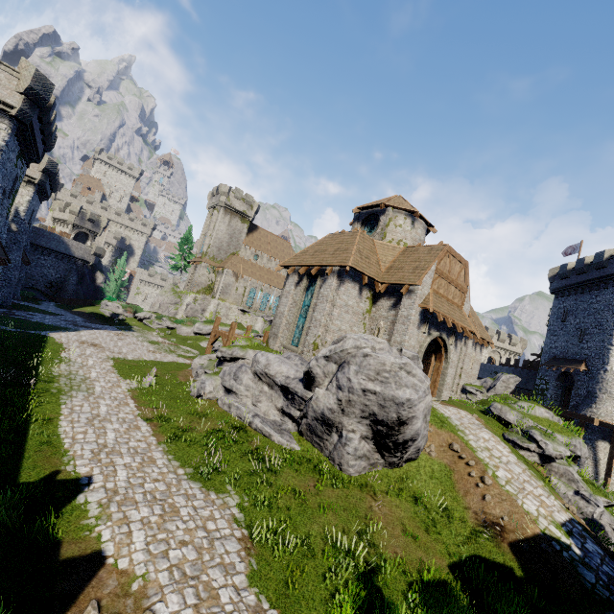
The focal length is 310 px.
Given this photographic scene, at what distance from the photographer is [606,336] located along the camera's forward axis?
29797 millimetres

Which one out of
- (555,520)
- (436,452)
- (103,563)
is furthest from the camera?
(436,452)

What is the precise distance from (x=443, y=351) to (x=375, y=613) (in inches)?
586

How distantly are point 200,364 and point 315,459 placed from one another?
13896 mm

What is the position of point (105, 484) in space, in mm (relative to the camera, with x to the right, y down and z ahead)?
(-5740, 5059, 8727)

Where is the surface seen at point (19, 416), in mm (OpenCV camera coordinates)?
(-10332, 3950, 11039)

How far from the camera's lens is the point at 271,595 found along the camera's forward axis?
22.6ft

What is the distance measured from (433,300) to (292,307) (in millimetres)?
8753

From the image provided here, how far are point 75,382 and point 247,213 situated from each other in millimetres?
47258

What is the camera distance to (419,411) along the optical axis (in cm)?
1148

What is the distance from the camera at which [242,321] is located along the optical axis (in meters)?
54.7

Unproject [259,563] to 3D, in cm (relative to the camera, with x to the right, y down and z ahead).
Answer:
(-118, 636, 761)

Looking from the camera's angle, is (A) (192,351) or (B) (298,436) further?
(A) (192,351)

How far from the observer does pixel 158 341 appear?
36.9 m

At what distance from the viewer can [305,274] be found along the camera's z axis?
20.3 meters

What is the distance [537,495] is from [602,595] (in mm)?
3300

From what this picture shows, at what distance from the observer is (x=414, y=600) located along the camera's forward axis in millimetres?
7715

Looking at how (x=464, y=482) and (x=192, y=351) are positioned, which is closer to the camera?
(x=464, y=482)

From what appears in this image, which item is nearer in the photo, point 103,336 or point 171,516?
point 171,516

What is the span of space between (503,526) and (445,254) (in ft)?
43.7

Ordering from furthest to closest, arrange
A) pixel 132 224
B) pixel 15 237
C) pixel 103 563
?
pixel 132 224 → pixel 15 237 → pixel 103 563

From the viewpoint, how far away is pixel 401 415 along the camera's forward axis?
37.6 feet

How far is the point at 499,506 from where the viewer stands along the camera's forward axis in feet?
35.2
